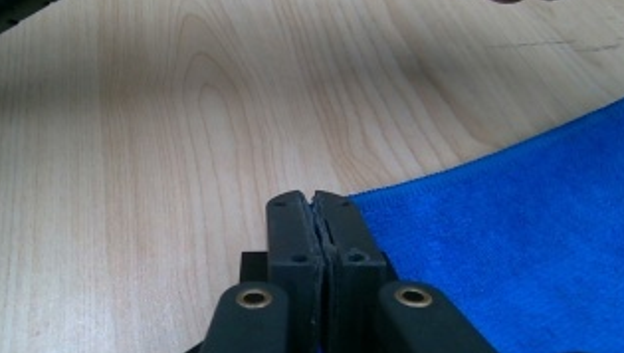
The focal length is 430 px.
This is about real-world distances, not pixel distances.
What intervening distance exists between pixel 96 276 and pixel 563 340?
15.8cm

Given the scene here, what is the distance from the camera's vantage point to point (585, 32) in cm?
28.3

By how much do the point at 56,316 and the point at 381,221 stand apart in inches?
4.60

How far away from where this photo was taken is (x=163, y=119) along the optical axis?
178 millimetres

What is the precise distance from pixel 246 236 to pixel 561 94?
0.623ft

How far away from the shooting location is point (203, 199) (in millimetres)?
160

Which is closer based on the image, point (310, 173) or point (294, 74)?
point (310, 173)

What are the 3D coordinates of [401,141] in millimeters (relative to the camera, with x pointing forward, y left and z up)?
(198, -39, 15)

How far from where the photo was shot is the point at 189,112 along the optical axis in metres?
0.183

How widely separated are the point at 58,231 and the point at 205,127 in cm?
7.0

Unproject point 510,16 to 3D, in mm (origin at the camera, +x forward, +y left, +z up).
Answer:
(276, -119, 96)

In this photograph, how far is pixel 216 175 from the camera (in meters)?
0.168

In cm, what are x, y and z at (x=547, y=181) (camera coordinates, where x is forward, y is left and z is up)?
(19.4, -10.0, -0.2)

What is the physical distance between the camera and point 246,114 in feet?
0.621

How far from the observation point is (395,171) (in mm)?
188

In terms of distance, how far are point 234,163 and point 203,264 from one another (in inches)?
1.79

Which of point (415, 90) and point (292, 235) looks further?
point (415, 90)

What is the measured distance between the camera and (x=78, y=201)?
149mm

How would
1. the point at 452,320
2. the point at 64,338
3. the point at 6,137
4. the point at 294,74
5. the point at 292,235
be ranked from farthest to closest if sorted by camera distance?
the point at 294,74
the point at 6,137
the point at 64,338
the point at 292,235
the point at 452,320

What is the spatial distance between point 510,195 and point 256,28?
144 mm

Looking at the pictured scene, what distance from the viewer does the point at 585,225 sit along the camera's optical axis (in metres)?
0.186

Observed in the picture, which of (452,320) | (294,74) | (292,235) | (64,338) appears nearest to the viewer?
(452,320)

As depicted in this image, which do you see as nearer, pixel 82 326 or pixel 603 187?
pixel 82 326
